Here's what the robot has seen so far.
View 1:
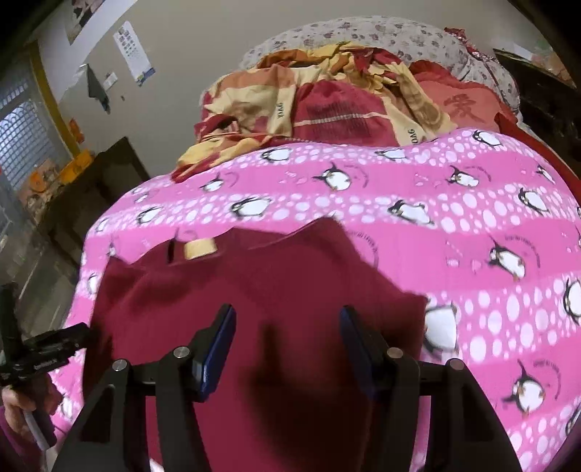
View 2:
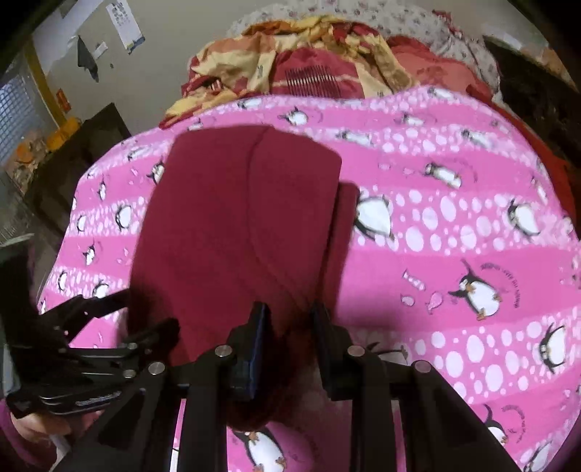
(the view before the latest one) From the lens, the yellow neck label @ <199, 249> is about 0.22 meters away.
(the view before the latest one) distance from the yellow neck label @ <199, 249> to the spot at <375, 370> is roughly 0.21 meters
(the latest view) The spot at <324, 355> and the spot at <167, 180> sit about 0.21 meters from each other.
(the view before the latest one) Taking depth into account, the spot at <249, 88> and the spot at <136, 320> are 0.59 meters apart.
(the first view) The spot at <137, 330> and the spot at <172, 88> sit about 1.40 meters from each other.
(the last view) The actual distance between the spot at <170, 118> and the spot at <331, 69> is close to 0.45 meters.
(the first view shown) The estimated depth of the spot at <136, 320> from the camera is 0.21 meters.
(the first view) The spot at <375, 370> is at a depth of 0.07 meters.
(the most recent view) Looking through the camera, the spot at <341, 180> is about 0.21 meters away.
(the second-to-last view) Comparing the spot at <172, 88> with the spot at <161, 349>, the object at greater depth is the spot at <172, 88>.
